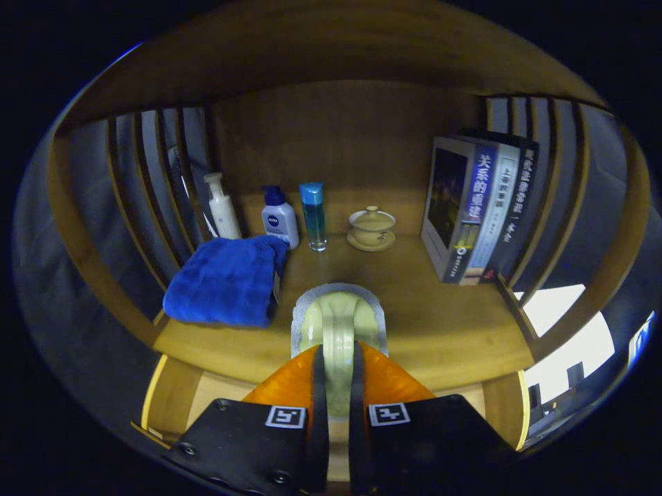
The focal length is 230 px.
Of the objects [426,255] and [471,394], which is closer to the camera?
[471,394]

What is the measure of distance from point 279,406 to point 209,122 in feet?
1.977

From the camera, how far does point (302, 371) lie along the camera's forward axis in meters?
0.099

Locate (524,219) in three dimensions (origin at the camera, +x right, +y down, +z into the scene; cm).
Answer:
(29.1, -5.4, 24.5)

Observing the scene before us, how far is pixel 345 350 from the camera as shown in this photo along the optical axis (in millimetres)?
118

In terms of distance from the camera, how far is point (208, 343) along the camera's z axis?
0.902ft

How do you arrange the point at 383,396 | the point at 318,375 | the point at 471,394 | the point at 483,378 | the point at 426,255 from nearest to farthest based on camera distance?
the point at 383,396 < the point at 318,375 < the point at 483,378 < the point at 471,394 < the point at 426,255

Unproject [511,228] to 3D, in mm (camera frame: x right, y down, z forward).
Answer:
(274, -38, 263)

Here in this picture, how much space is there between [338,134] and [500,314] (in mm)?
485

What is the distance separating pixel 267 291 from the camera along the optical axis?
30.7 cm

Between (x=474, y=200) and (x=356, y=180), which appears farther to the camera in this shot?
(x=356, y=180)

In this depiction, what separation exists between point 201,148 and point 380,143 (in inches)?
15.86

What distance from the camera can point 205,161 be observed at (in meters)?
0.436

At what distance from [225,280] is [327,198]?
0.308 m

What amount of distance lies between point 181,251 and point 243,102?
0.395m

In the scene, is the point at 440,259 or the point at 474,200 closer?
the point at 474,200

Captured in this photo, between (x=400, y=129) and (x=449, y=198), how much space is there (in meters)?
0.201

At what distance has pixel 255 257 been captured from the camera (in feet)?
1.151

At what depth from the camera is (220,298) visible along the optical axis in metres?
0.284

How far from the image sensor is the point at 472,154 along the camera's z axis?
22.7 centimetres

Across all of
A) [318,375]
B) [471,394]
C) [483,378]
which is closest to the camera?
[318,375]

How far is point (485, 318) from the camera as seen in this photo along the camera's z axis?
0.883ft

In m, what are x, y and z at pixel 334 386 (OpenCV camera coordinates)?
(0.002, 0.089, 0.105)
